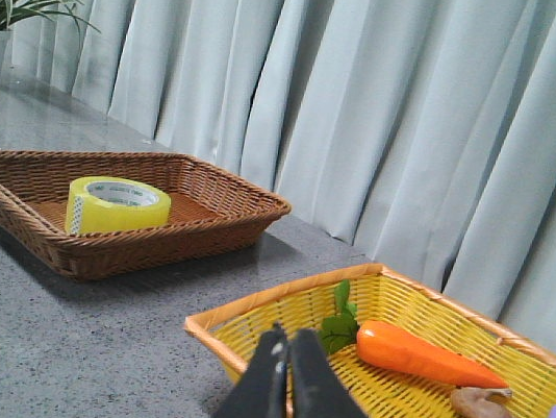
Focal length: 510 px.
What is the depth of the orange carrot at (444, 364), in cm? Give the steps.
Real span ≈ 13.9 cm
Edge pixels: (357, 336), (508, 386)
Apparent span = √((508 − 357)² + (386 − 336)²) = 159 px
Depth = focal length × real span ÷ apparent span = 510 × 13.9 ÷ 159 = 44.6 cm
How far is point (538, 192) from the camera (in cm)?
61.8
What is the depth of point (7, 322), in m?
0.420
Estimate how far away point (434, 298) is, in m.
0.532
